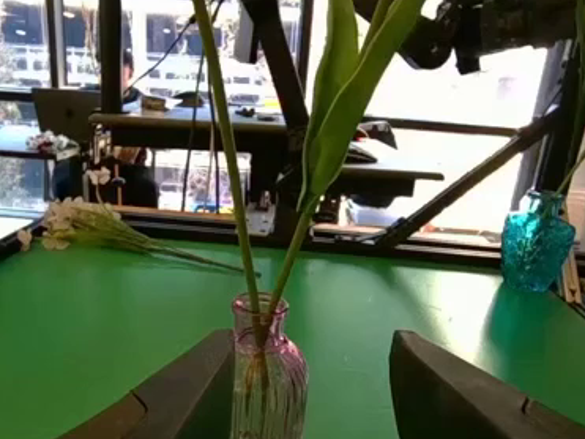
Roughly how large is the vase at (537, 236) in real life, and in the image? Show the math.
Physical size ≈ 13.4 cm
Edge pixels: (525, 289), (549, 191)
Apparent size = √((549 − 525)² + (289 − 191)²) = 101 px
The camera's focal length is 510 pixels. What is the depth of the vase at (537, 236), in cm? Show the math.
Depth = focal length × physical size ÷ apparent size = 510 × 13.4 ÷ 101 = 67.7 cm
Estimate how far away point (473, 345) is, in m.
0.53
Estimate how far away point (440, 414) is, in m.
0.08
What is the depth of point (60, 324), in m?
0.50
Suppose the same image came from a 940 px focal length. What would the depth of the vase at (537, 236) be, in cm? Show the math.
Depth = focal length × physical size ÷ apparent size = 940 × 13.4 ÷ 101 = 124.7 cm
